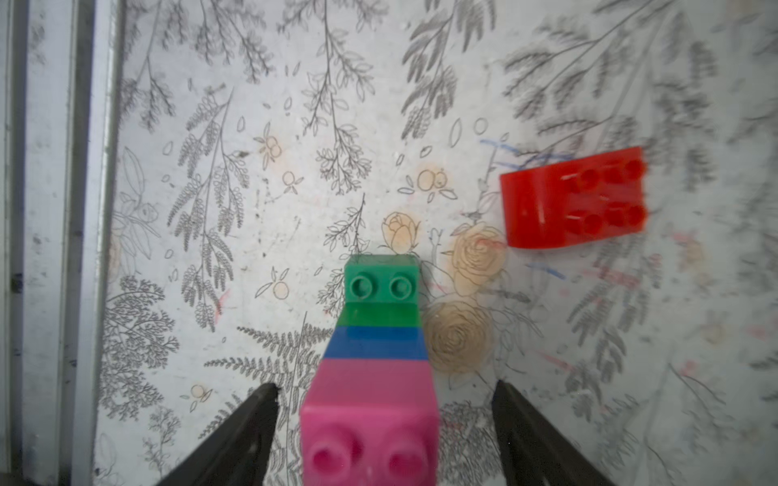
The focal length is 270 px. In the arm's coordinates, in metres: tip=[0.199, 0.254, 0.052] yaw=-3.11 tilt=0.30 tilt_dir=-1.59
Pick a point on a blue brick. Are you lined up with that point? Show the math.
Blue brick: pixel (379, 343)
Spot straight below the gripper: (385, 333)
Error right in the image ≈ -0.002 m
Error up in the image ≈ 0.022 m, after correcting for the viewing angle (in raw pixels, the point is below the landing spot)
Image right, in the arm's axes = (cos(yaw), sin(yaw)) = (cos(-3.11), sin(-3.11)) = (-1.000, -0.032)
Image up, in the arm's axes = (-sin(yaw), cos(yaw)) = (0.032, -1.000)
Move = error right × image right + error up × image up = -0.002 × (-1.000, -0.032) + 0.022 × (0.032, -1.000) = (0.003, -0.022) m
New position = tip + move = (0.199, 0.254) + (0.003, -0.022) = (0.202, 0.232) m
Length of the move = √(0.003² + (-0.022)²) = 0.022 m
Lined up (within 0.02 m)? 0.022 ≥ 0.02, so no
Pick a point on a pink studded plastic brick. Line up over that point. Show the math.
Pink studded plastic brick: pixel (369, 399)
Spot straight below the gripper: (385, 333)
Error right in the image ≈ -0.004 m
Error up in the image ≈ 0.021 m, after correcting for the viewing angle (in raw pixels, the point is below the landing spot)
Image right, in the arm's axes = (cos(yaw), sin(yaw)) = (cos(-3.11), sin(-3.11)) = (-1.000, -0.032)
Image up, in the arm's axes = (-sin(yaw), cos(yaw)) = (0.032, -1.000)
Move = error right × image right + error up × image up = -0.004 × (-1.000, -0.032) + 0.021 × (0.032, -1.000) = (0.005, -0.021) m
New position = tip + move = (0.199, 0.254) + (0.005, -0.021) = (0.204, 0.233) m
Length of the move = √(0.005² + (-0.021)²) = 0.022 m
Lined up to begin with (within 0.02 m)? 0.022 ≥ 0.02, so no
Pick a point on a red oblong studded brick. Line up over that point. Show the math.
Red oblong studded brick: pixel (574, 199)
Spot straight below the gripper: (385, 333)
Error right in the image ≈ 0.074 m
Error up in the image ≈ 0.064 m
Image right, in the arm's axes = (cos(yaw), sin(yaw)) = (cos(-3.11), sin(-3.11)) = (-1.000, -0.032)
Image up, in the arm's axes = (-sin(yaw), cos(yaw)) = (0.032, -1.000)
Move = error right × image right + error up × image up = 0.074 × (-1.000, -0.032) + 0.064 × (0.032, -1.000) = (-0.072, -0.066) m
New position = tip + move = (0.199, 0.254) + (-0.072, -0.066) = (0.127, 0.188) m
Length of the move = √((-0.072)² + (-0.066)²) = 0.098 m
Lined up to begin with (within 0.02 m)? 0.098 ≥ 0.02, so no
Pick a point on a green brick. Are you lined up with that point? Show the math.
Green brick: pixel (381, 286)
Spot straight below the gripper: (385, 333)
Error right in the image ≈ -0.002 m
Error up in the image ≈ 0.031 m
Image right, in the arm's axes = (cos(yaw), sin(yaw)) = (cos(-3.11), sin(-3.11)) = (-1.000, -0.032)
Image up, in the arm's axes = (-sin(yaw), cos(yaw)) = (0.032, -1.000)
Move = error right × image right + error up × image up = -0.002 × (-1.000, -0.032) + 0.031 × (0.032, -1.000) = (0.003, -0.031) m
New position = tip + move = (0.199, 0.254) + (0.003, -0.031) = (0.202, 0.223) m
Length of the move = √(0.003² + (-0.031)²) = 0.031 m
Lined up (within 0.02 m)? 0.031 ≥ 0.02, so no
